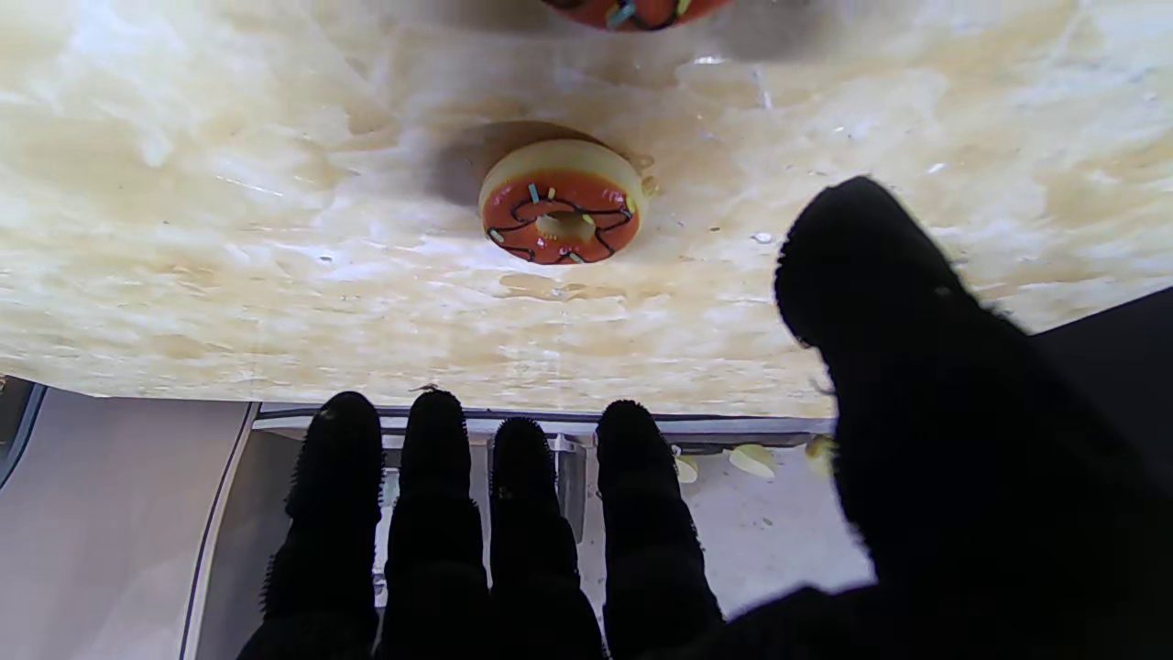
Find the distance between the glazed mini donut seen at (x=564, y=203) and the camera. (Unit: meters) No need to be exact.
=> The depth is 0.13m.
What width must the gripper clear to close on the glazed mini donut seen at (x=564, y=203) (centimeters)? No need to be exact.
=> Around 5cm across.
